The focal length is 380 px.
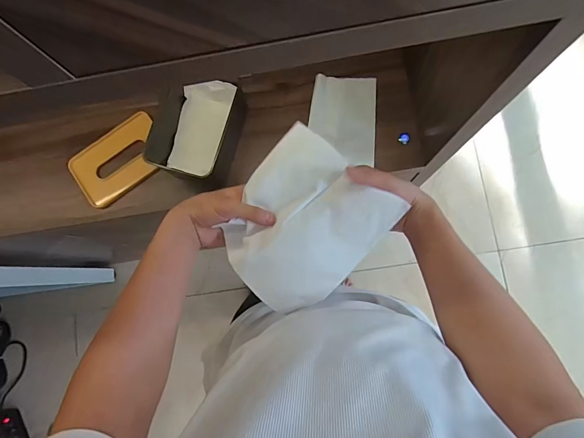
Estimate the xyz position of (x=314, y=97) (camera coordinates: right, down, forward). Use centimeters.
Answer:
(4.3, -22.8, 71.0)

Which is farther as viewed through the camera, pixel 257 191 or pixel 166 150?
pixel 166 150

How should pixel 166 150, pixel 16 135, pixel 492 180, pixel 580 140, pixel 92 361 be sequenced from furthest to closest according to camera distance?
pixel 580 140, pixel 492 180, pixel 16 135, pixel 166 150, pixel 92 361

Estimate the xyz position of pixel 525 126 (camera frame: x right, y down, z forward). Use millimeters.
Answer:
(851, -335, 1360)

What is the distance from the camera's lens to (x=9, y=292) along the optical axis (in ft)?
4.65

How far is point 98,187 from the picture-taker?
2.506 feet

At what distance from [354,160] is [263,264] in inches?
12.97

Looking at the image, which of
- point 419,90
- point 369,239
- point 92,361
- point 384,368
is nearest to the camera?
point 384,368

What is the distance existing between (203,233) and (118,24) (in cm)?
27.4

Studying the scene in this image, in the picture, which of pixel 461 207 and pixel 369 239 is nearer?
pixel 369 239

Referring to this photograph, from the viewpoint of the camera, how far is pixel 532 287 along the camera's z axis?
1.32 m

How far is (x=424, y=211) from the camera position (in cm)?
45.1

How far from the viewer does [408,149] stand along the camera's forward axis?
0.69 m

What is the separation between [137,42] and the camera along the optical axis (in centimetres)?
25.1

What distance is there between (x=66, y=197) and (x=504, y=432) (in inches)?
34.05

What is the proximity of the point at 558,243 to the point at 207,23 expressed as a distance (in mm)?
1581

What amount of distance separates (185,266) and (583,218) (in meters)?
1.50

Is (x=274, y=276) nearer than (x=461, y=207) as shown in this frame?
Yes

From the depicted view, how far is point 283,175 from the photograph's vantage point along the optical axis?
0.47 m

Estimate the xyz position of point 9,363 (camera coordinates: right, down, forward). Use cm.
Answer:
(-110.9, 56.9, 151.7)

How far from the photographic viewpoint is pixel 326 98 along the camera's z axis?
707 mm

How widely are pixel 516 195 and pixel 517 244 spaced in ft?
0.61

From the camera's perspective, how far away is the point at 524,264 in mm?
1345
